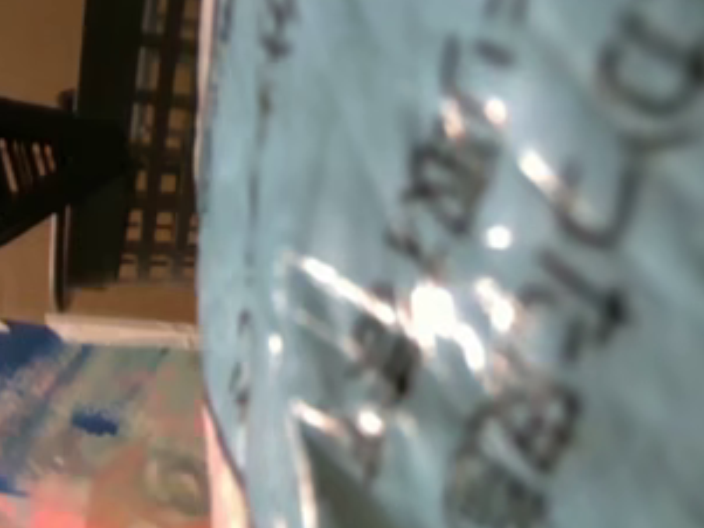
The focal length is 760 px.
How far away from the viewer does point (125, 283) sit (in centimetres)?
56.9

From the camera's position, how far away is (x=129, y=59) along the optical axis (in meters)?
0.478

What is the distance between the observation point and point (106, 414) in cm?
106.3

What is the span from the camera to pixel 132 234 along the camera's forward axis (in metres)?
0.543

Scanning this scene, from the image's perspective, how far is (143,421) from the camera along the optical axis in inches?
42.42

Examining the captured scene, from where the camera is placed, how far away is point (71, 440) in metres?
1.072

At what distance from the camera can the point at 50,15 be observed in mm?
832

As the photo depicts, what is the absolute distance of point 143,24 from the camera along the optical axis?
472mm
